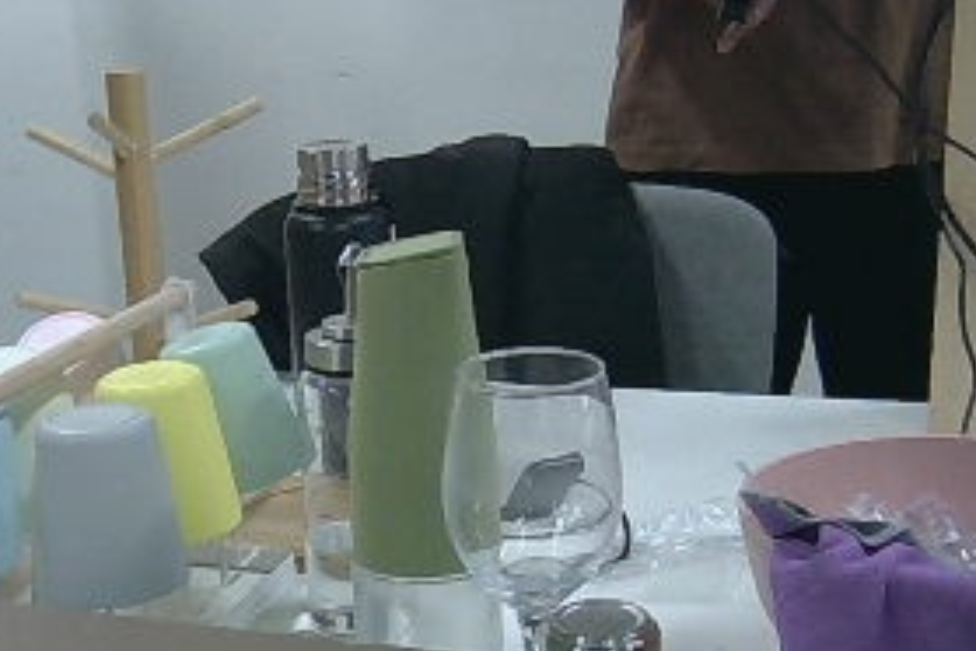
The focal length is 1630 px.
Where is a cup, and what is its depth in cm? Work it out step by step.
Position in the image: (103, 519)
Endpoints: (33, 505), (173, 505)
Size in pixels = 173 - 33 = 140 px
Real size ~ 6.4 cm
Distance = focal length * real size / size in pixels = 1630 * 6.4 / 140 = 74.5 cm
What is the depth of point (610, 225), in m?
1.361
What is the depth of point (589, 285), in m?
1.366
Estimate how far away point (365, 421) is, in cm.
72.8
